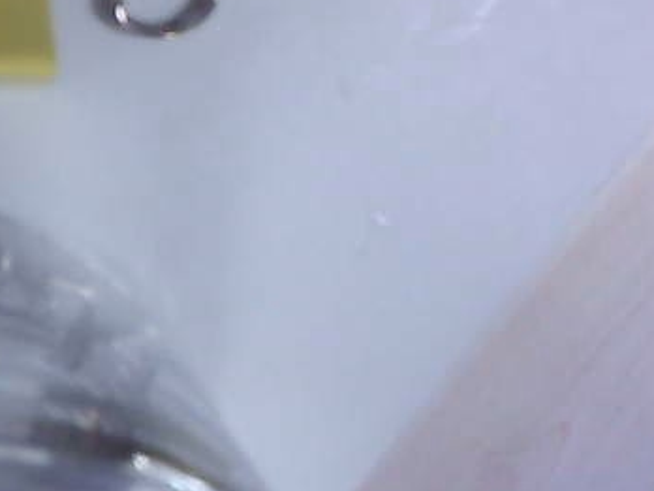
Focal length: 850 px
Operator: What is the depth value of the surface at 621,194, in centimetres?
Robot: roughly 23.2 cm
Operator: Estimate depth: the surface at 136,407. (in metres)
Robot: roughly 0.141 m
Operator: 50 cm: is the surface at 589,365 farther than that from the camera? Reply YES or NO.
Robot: NO
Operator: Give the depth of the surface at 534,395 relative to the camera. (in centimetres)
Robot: roughly 24.1 cm
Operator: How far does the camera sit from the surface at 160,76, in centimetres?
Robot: roughly 11.2 cm
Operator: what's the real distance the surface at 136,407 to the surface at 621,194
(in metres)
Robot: roughly 0.147 m
